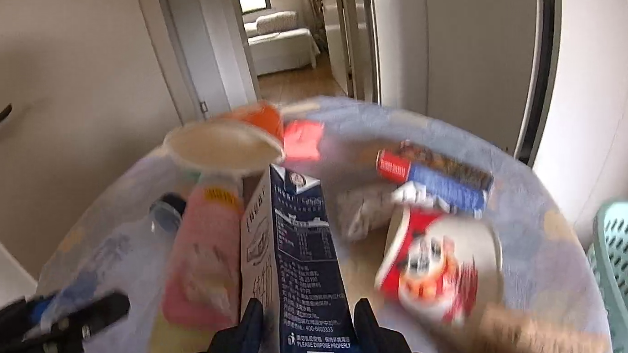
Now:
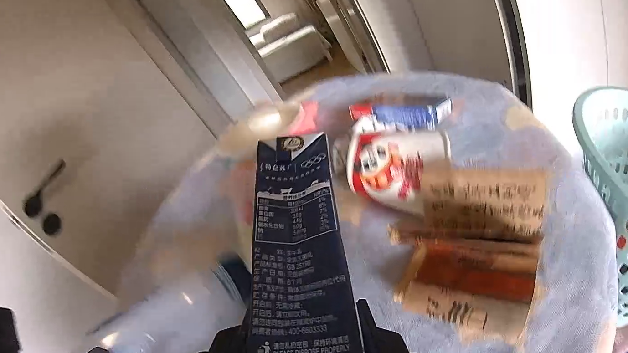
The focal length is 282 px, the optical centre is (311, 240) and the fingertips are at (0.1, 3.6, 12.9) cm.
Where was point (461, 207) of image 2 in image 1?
out of view
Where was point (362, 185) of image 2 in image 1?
[398, 287]
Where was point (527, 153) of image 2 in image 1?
[562, 274]
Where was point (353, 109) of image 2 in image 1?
[383, 157]
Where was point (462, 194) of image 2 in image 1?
[526, 344]
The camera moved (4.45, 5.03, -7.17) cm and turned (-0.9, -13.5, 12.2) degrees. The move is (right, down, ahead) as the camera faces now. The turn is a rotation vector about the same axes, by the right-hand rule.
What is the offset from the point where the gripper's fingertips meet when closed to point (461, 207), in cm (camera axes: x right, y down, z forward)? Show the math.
In image 1: out of view, so can't triangulate
Depth by eye ~ 14.6 cm
Right of the camera ~ 8.7 cm
Down from the camera ~ -1.9 cm
From the fingertips = (right, down, depth) - fingertips = (8.7, -1.9, 14.6) - (0.1, 3.6, 12.9) = (8.6, -5.5, 1.7) cm
If I closed now, would that point be between the fingertips? no
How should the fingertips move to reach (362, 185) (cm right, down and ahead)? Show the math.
In image 1: (398, 287)
Lens distortion: small
Without the rotation = (398, 287) rotated by (0.9, 13.5, -12.2) degrees = (486, 258)
Shift in x = 486 - 362 = 124 px
Pixels from centre = 486 - 311 = 175 px
Depth = (focal length * move right - pixels from centre * move ahead) / shift = (282 * 4.45 - 175 * (-7.17)) / 124 = (1254.9 - (-1254.75)) / 124 = 2509.65 / 124 = 20.2 cm
Right of the camera ~ 3.8 cm
Down from the camera ~ -4.0 cm
From the fingertips = (right, down, depth) - fingertips = (3.8, -4.0, 20.2) - (0.1, 3.6, 12.9) = (3.7, -7.6, 7.3) cm
If I closed now, would that point be between the fingertips? no
